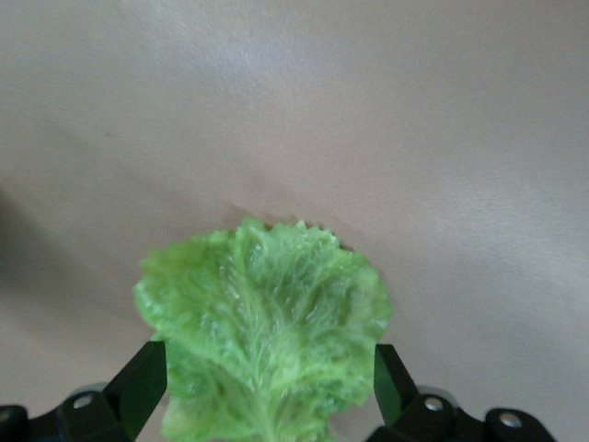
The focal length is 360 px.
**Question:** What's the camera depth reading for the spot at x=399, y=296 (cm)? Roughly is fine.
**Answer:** 17

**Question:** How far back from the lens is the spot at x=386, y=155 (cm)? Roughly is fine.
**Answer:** 16

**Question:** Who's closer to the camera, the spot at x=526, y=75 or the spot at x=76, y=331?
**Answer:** spot at x=526, y=75

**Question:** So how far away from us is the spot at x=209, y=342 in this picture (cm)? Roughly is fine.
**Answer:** 16

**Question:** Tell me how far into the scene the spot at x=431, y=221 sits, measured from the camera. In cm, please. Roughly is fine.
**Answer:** 16

